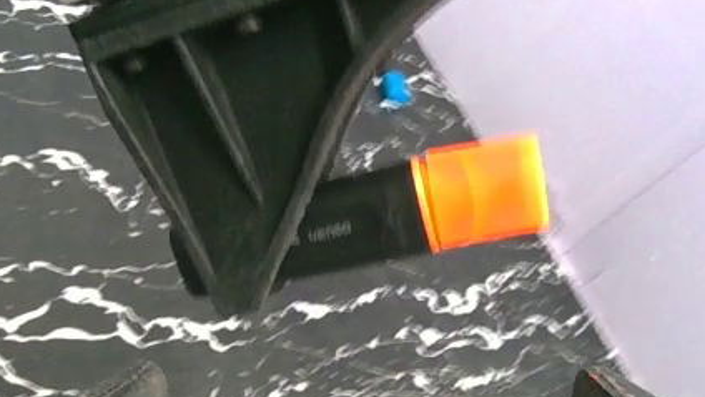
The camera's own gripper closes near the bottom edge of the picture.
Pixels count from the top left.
Question: How far do I need to slide sideways to line up with the orange cap in m? Answer in a sentence.
Answer: Compared with the fingertips, the orange cap sits off to the side by 0.030 m right.

Question: I need the approach-axis distance from the fingertips to the orange cap. Report lengths in m. Answer in a sentence.
Answer: Counting only the direction the gripper points, the orange cap is ahead of the jaw tips by 0.062 m.

